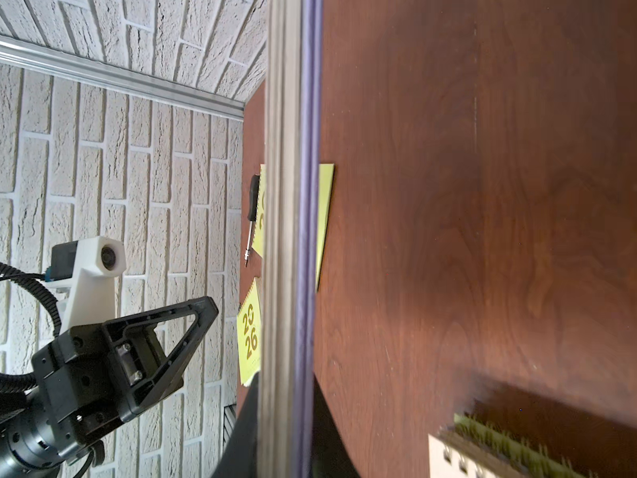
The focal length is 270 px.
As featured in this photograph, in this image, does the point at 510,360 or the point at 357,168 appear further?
the point at 357,168

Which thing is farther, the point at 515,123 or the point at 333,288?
the point at 333,288

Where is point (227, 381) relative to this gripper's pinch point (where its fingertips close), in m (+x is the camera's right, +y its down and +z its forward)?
(-0.230, 0.297, 0.583)

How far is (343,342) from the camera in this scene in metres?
0.294

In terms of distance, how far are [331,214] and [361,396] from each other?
0.178m

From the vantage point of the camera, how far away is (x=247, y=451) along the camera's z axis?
0.061 meters

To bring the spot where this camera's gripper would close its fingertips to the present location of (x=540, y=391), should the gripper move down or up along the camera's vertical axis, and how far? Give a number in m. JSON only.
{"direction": "down", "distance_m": 0.028}

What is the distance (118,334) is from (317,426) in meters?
0.212

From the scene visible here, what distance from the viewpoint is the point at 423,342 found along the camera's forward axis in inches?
8.59

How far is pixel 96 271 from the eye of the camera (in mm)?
221

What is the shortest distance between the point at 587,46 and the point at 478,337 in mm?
158

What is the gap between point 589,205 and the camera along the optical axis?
149 mm

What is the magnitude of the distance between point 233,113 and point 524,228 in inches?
27.07

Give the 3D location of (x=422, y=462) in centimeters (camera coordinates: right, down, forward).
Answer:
(7.7, 15.7, 21.6)

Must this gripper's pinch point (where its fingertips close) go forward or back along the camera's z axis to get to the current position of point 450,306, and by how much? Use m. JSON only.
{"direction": "forward", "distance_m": 0.107}

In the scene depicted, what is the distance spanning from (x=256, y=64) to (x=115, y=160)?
1.205 feet

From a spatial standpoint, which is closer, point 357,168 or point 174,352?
point 174,352

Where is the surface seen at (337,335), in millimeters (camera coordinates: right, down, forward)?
(18, 99, 302)

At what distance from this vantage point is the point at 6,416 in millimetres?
172

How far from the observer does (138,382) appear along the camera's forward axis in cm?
19.4

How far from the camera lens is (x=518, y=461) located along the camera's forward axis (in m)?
0.157

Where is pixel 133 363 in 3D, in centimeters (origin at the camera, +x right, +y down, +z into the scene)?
(-15.0, 9.5, 20.2)

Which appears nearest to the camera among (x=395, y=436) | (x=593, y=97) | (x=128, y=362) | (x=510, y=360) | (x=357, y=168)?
(x=593, y=97)

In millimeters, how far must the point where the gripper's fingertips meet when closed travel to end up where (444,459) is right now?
128

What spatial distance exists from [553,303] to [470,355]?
0.056m

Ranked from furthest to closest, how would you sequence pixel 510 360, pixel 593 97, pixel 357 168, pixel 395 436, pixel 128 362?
pixel 357 168, pixel 395 436, pixel 128 362, pixel 510 360, pixel 593 97

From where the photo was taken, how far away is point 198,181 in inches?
25.30
